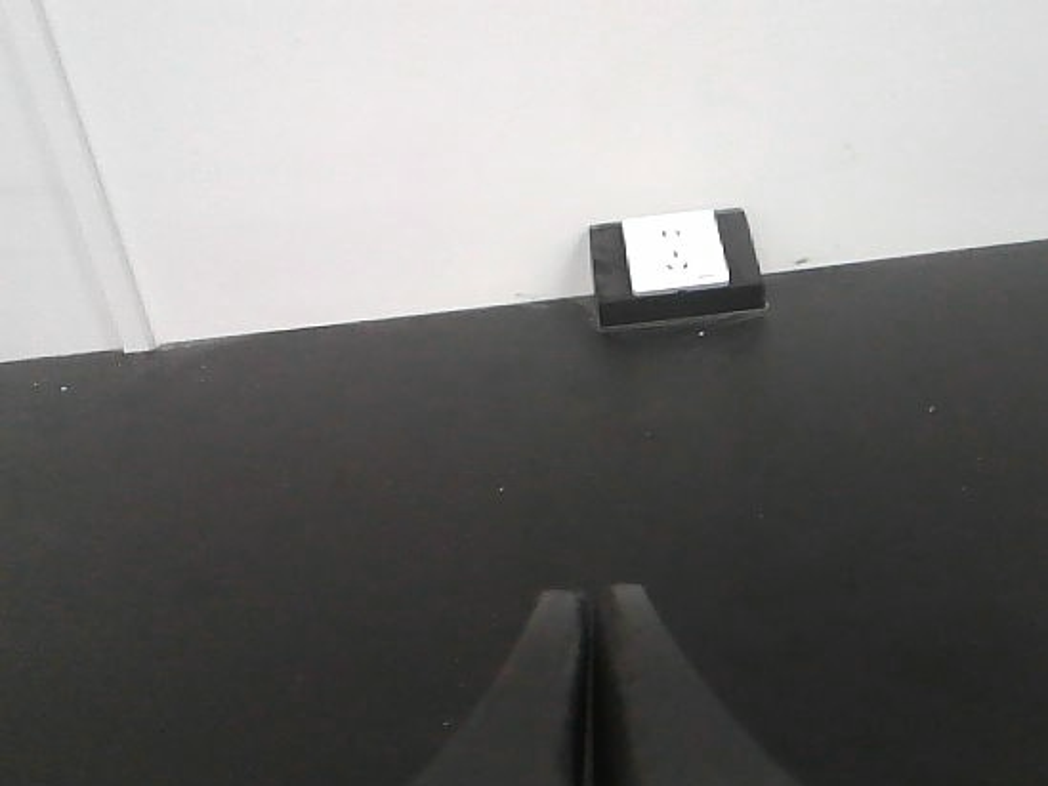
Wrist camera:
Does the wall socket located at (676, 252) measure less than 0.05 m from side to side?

No

